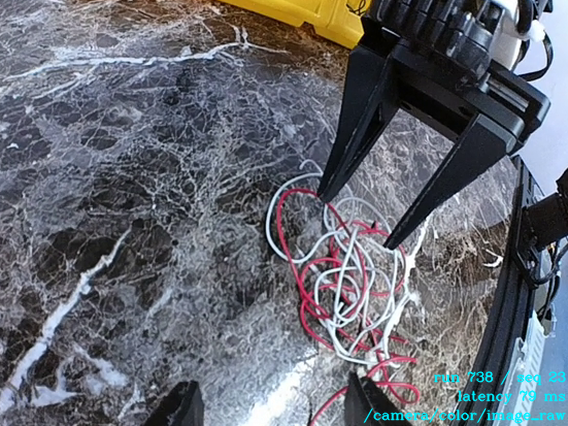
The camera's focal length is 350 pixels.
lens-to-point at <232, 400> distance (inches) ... 5.9
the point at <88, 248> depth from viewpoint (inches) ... 5.7
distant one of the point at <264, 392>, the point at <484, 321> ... point at <484, 321>
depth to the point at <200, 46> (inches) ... 9.5
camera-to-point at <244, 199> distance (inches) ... 8.0
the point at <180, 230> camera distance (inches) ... 6.9
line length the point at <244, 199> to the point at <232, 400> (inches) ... 4.3
